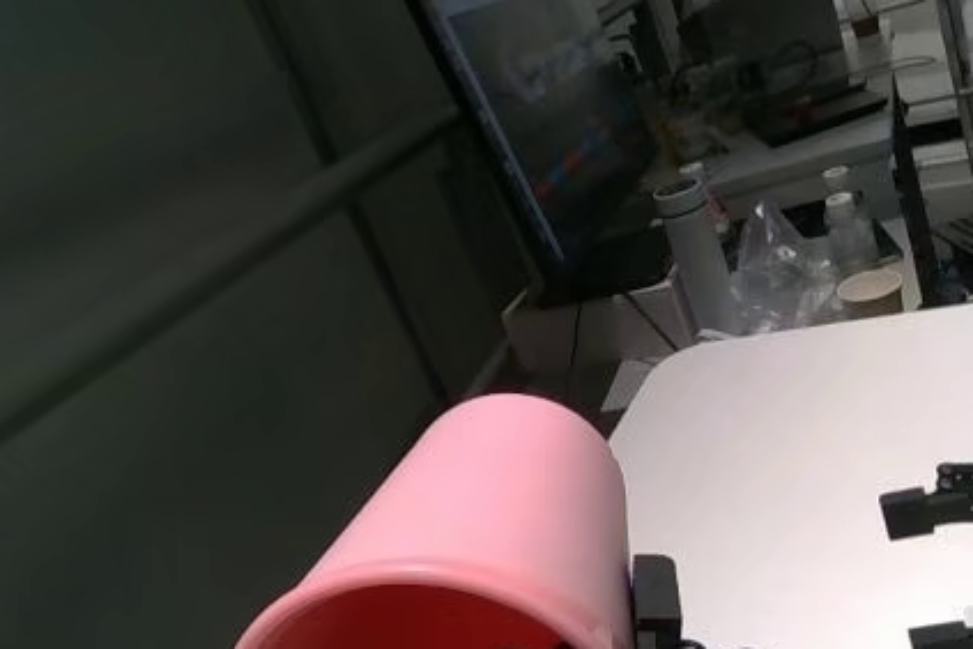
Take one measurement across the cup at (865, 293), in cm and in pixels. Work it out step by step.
True span ≈ 6.8 cm
Endpoints: (841, 298), (902, 288)
Apparent span = sqrt((902 - 841)^2 + (298 - 288)^2) = 62 px
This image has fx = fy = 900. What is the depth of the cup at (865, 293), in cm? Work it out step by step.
Distance = focal length * true span / apparent span = 900 * 6.8 / 62 = 98.7 cm
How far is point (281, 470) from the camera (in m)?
1.135
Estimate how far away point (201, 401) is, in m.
1.038
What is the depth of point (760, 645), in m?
0.482
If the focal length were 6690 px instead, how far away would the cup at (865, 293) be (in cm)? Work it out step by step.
Distance = focal length * true span / apparent span = 6690 * 6.8 / 62 = 733.7 cm
